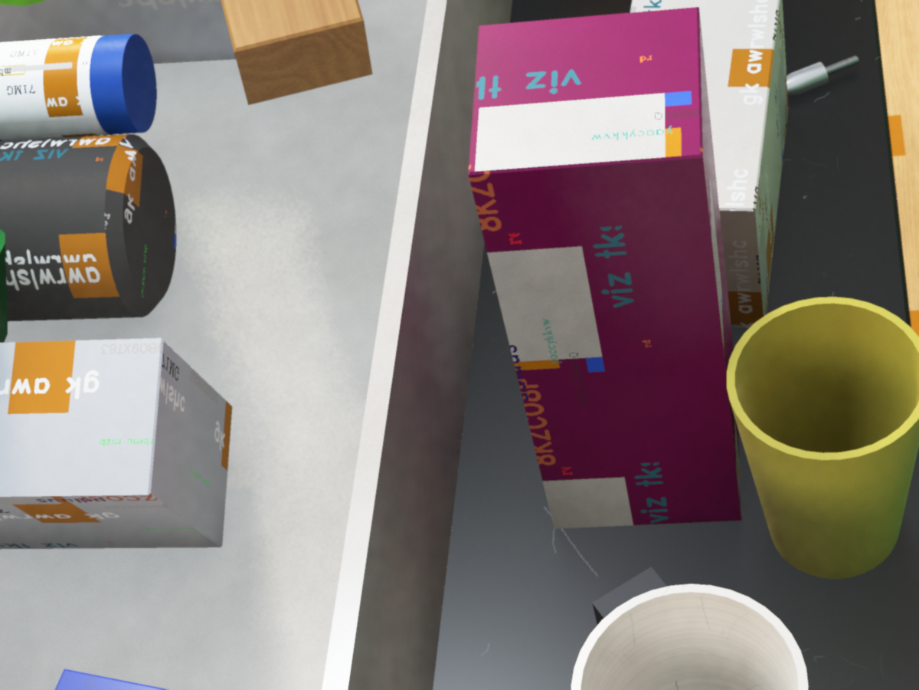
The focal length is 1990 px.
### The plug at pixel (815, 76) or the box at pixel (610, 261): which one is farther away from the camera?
the plug

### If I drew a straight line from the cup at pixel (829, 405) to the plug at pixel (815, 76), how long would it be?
It comes to 21.7 centimeters.

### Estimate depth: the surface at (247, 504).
Close to 84.8 centimeters.

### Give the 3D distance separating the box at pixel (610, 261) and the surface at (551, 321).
Around 3.9 centimeters, point to point.

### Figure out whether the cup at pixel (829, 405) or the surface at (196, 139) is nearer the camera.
The cup at pixel (829, 405), it seems.

